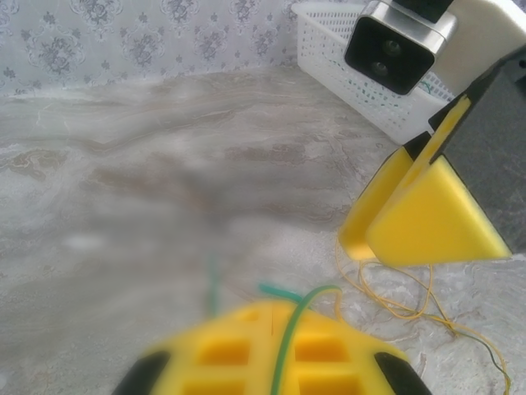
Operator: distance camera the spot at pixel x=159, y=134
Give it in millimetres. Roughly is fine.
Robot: The distance from the camera to the spot at pixel x=159, y=134 is 414 mm.
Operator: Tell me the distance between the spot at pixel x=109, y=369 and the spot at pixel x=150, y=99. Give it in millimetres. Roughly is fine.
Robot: The spot at pixel x=109, y=369 and the spot at pixel x=150, y=99 are 355 mm apart.
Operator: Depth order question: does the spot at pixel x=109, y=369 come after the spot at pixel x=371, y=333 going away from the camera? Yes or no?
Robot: no
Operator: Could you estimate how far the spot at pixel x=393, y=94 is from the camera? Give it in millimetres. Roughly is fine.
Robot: Measured from the camera, the spot at pixel x=393, y=94 is 481 mm away.
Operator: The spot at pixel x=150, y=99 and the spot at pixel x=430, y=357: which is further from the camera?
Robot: Between the spot at pixel x=150, y=99 and the spot at pixel x=430, y=357, the more distant from the lens is the spot at pixel x=150, y=99.
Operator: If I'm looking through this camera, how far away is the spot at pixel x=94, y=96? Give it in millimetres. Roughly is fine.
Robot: From the lens, the spot at pixel x=94, y=96 is about 433 mm away.
